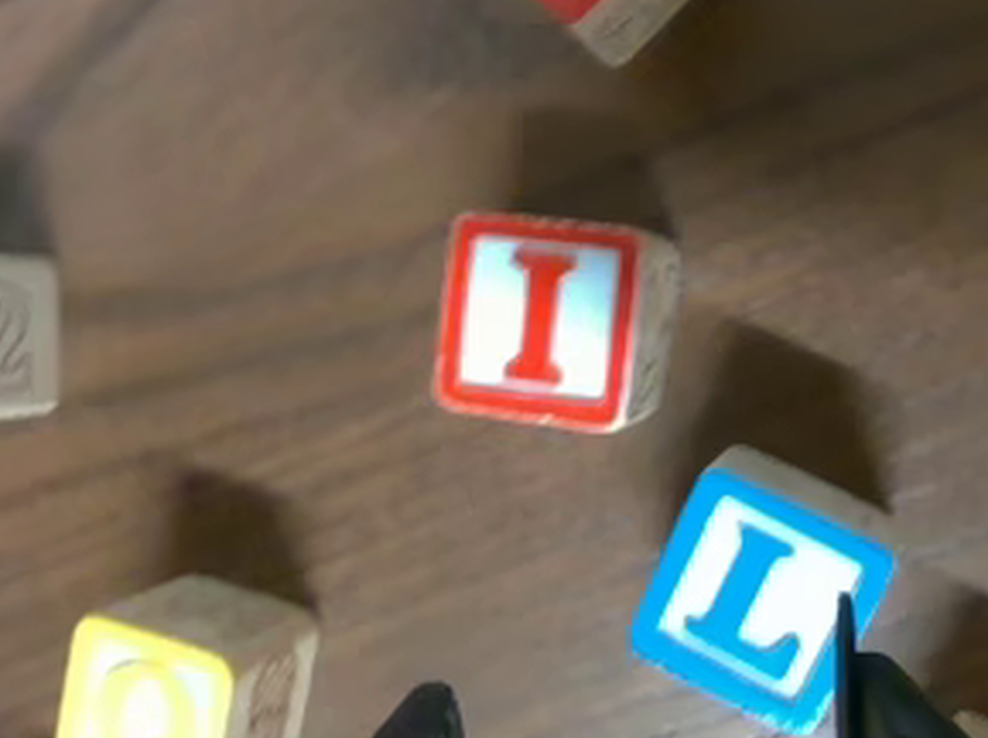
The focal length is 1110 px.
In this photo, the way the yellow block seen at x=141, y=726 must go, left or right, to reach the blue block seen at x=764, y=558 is right.
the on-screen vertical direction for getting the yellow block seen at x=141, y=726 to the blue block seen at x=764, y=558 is up
